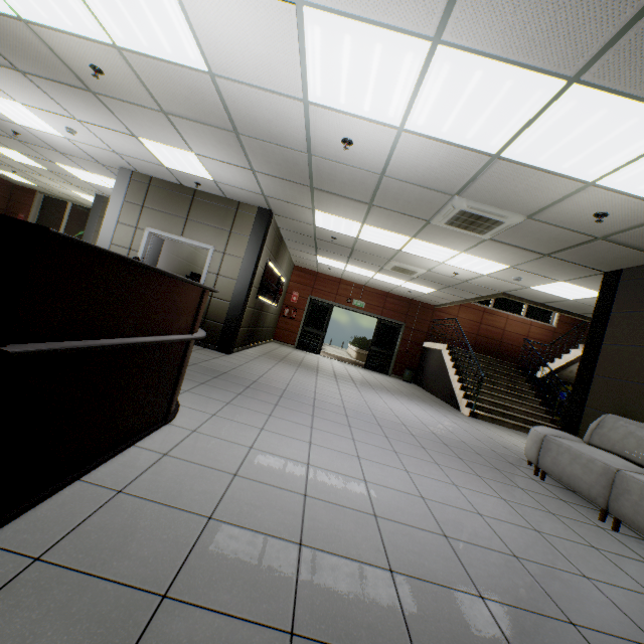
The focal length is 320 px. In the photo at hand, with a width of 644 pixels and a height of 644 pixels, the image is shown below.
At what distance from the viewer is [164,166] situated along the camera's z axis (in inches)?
248

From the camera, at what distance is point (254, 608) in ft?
4.17

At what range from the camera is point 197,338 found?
104 inches

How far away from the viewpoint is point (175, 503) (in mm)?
1746

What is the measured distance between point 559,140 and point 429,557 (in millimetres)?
3444

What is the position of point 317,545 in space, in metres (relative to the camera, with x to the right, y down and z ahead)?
(-0.02, 1.21, 1.74)

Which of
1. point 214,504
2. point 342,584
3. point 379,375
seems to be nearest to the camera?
point 342,584

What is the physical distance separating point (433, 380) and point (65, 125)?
11580mm

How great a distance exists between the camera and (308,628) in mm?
1252

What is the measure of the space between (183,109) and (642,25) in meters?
4.31

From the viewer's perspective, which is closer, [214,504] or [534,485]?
[214,504]

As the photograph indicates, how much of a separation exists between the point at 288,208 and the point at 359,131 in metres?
3.34

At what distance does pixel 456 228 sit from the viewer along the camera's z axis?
5109 millimetres

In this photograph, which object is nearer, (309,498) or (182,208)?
(309,498)

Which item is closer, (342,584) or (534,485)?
(342,584)

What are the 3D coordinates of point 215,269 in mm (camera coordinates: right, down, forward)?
(-2323, -1156, 7047)

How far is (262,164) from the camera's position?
4957mm

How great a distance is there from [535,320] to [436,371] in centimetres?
561

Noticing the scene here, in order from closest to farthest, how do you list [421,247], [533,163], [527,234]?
[533,163]
[527,234]
[421,247]

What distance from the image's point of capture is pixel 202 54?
3051 millimetres

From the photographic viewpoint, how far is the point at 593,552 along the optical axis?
260 centimetres

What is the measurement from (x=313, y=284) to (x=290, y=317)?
167 cm

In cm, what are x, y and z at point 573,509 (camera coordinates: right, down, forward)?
(272, 203, 349)
